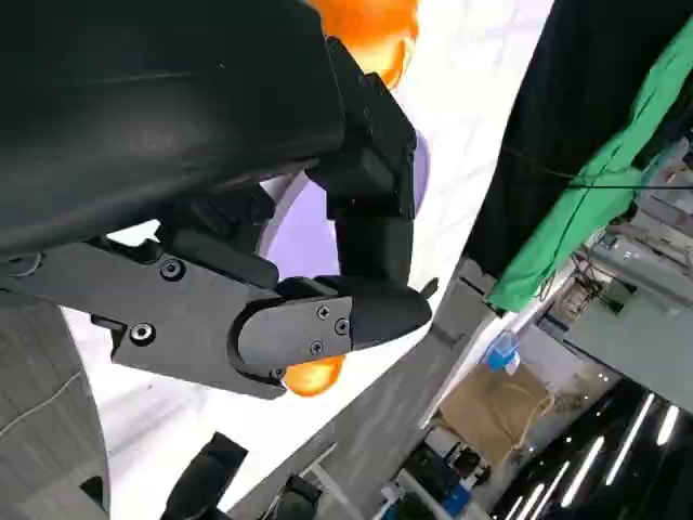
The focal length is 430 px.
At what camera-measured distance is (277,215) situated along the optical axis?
29.1 centimetres

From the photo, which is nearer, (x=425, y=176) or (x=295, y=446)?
(x=425, y=176)

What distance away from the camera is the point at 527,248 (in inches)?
31.94

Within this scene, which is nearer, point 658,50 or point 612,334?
point 658,50

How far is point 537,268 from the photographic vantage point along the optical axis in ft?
2.746

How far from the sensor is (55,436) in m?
1.284

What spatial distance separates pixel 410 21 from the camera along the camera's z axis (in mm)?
230

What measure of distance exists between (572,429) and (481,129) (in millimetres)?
5749

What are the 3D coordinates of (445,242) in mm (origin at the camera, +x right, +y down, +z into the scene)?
(139, -29, 637)

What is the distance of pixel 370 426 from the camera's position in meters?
3.889

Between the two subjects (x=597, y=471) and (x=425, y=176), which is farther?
(x=597, y=471)

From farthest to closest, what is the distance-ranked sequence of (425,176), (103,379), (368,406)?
(368,406), (425,176), (103,379)

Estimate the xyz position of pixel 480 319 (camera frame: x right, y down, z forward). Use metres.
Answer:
(0.322, 0.145, 1.077)

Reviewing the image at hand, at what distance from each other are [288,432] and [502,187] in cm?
56.7

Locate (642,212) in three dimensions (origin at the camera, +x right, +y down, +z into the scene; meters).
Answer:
(3.556, -0.601, 5.171)

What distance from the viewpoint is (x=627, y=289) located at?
1.253 metres

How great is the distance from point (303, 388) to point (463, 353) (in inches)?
28.60

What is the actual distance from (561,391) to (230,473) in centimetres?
594.6

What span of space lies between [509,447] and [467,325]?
0.391 m

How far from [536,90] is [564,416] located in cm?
556.7

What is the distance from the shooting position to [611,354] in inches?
44.28

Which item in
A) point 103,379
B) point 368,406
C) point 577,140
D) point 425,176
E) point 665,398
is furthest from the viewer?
point 368,406

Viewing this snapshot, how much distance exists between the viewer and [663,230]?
16.374 feet
